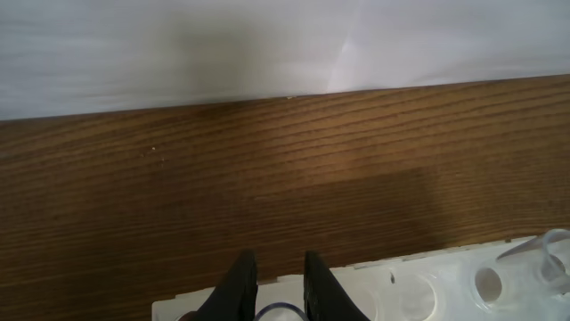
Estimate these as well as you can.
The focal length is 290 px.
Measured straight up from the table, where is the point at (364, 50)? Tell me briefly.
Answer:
Its height is 0.047 meters.
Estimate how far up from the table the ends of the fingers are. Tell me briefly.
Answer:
I'd estimate 0.110 meters.
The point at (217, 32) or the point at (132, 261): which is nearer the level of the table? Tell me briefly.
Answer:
It's the point at (132, 261).
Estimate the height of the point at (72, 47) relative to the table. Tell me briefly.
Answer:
Its height is 0.067 meters.
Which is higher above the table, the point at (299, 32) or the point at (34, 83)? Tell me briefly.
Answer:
The point at (299, 32) is higher.
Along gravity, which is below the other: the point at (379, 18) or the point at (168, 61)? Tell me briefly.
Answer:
The point at (168, 61) is lower.
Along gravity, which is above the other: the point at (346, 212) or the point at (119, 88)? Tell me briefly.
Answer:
The point at (119, 88) is higher.
